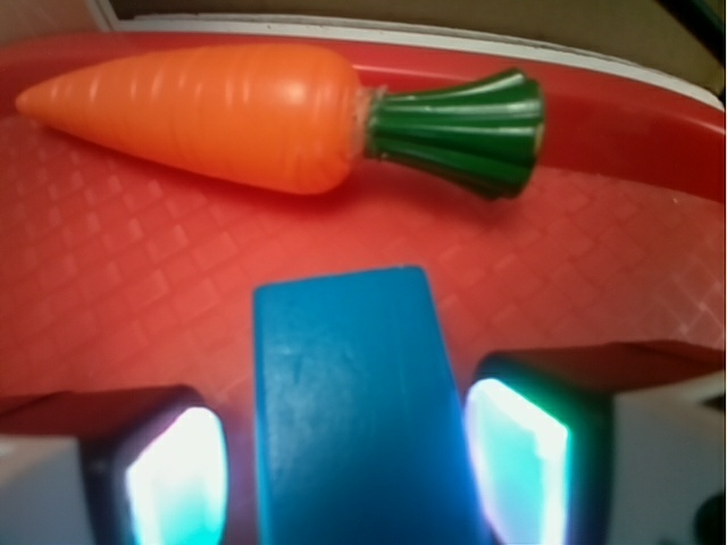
Query: Estimate depth: pixel [85, 335].
Result: 7.5cm
Query: Determine whether pixel [192, 291] is positioned at a distance of less than 11cm from the camera.
Result: yep
Query: Can you tell me whether pixel [376, 83] or pixel [337, 344] is closer to the camera?
Result: pixel [337, 344]
